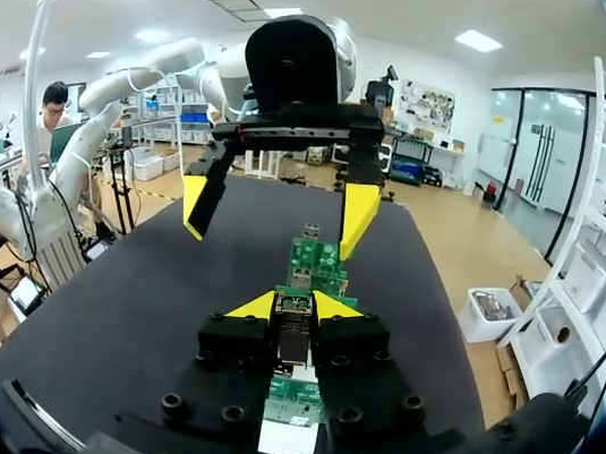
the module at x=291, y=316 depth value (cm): 9.7
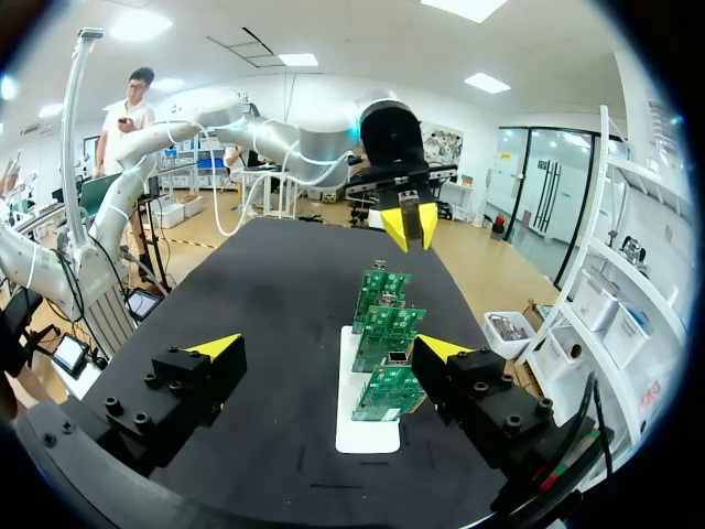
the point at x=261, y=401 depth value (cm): 25.3
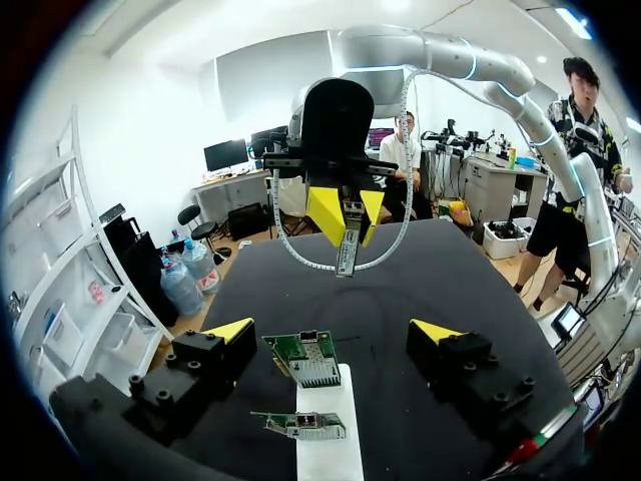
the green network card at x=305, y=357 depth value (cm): 19.0
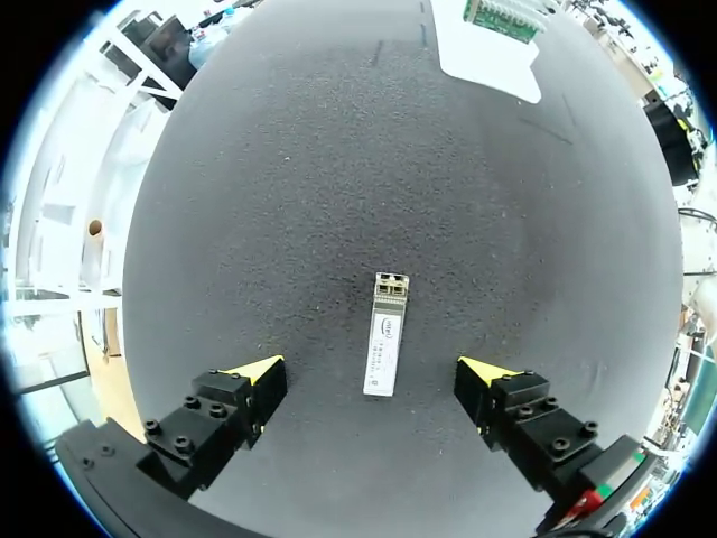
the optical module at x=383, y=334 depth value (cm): 10.0
